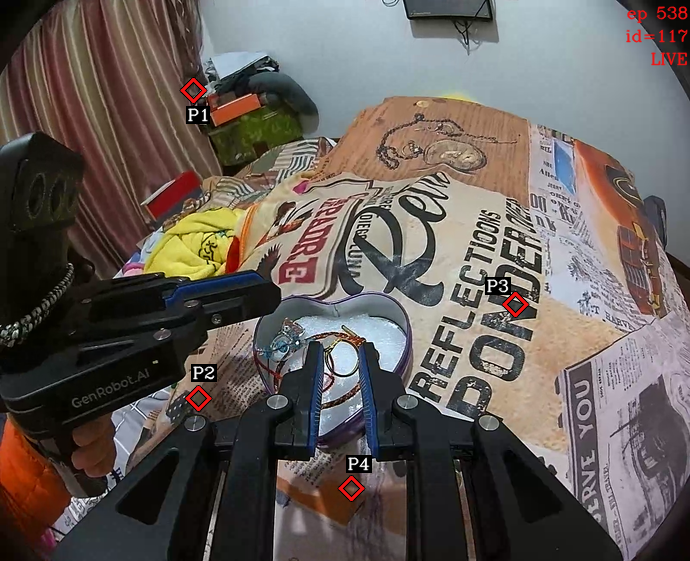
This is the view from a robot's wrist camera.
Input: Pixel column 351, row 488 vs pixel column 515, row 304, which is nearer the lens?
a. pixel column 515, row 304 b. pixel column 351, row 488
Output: b
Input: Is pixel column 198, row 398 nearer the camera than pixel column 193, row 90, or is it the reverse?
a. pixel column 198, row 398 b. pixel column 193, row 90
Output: a
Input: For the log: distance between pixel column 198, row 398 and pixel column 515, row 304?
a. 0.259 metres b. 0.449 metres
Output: a
